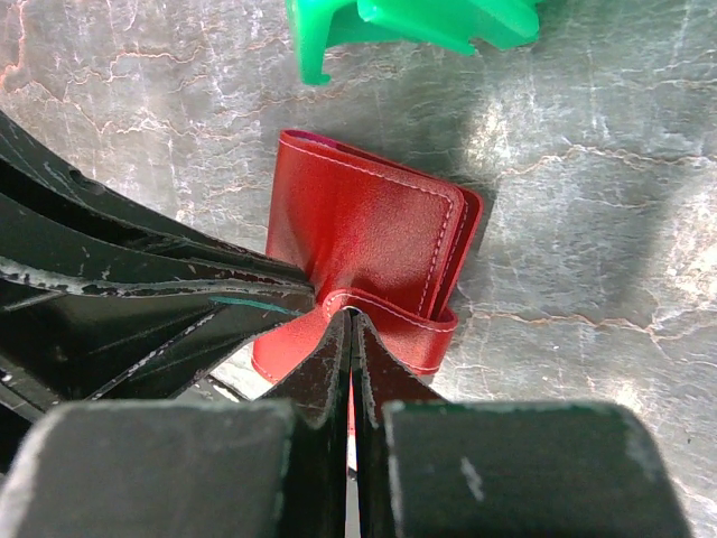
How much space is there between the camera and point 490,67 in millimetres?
129

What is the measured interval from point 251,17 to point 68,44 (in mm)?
138

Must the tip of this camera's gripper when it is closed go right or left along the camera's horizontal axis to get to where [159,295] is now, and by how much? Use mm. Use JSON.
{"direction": "left", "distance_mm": 50}

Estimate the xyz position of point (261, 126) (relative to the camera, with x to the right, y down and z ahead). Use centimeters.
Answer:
(-3.9, -6.0, 18.1)

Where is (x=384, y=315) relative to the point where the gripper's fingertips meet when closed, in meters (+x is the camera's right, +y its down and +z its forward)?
(0.012, -0.002, 0.001)

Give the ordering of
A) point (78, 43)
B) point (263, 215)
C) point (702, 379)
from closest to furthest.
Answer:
1. point (702, 379)
2. point (263, 215)
3. point (78, 43)

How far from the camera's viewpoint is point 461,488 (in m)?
0.031

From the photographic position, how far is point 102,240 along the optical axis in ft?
0.380

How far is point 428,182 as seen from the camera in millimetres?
135

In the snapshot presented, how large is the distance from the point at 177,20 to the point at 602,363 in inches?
8.46

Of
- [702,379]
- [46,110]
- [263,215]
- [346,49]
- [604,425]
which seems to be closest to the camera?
[604,425]

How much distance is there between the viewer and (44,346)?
0.111 m

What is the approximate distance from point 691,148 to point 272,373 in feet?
0.534

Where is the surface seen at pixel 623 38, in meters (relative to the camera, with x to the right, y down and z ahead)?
(0.068, -0.059, 0.111)

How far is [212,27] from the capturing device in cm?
18.2

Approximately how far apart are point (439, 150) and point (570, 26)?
0.159 feet

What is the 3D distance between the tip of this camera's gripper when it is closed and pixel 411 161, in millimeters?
59

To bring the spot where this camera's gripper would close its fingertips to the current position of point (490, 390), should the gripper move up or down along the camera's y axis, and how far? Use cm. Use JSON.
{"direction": "down", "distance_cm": 2.5}

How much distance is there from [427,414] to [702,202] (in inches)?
4.58

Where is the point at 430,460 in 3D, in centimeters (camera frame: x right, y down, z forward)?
(0.5, 1.4, 3.2)

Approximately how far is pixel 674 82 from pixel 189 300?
0.465 ft

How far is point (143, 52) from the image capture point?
0.208 m

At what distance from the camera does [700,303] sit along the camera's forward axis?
11.6 cm

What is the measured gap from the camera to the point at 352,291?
156 millimetres

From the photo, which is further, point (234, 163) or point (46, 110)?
point (46, 110)

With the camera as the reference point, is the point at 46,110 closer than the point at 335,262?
No

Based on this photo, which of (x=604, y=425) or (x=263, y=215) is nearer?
(x=604, y=425)
